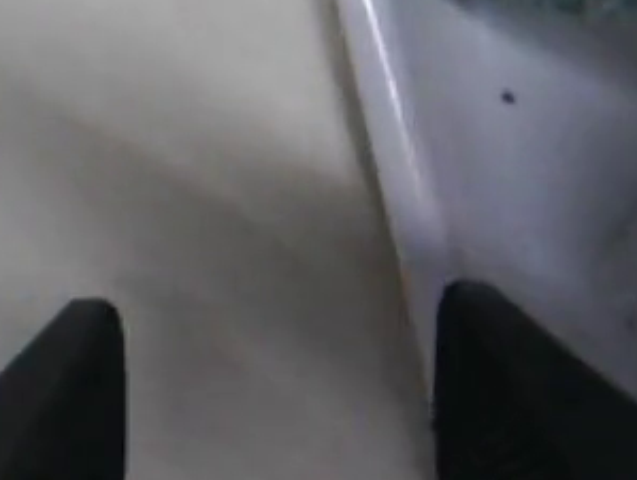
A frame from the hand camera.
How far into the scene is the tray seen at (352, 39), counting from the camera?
Its depth is about 14.9 cm.
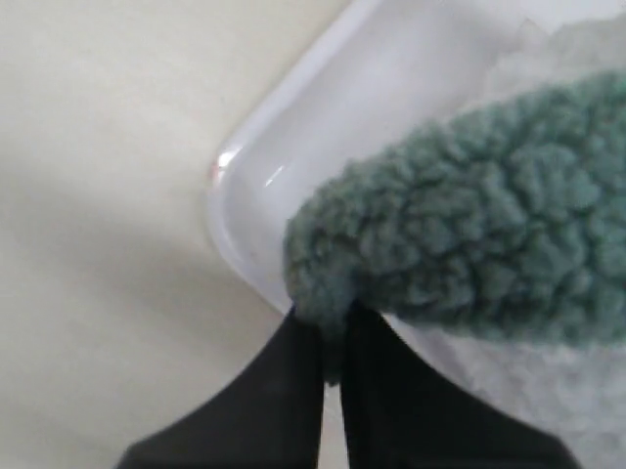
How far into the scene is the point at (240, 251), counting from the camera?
Its depth is about 16.7 cm.
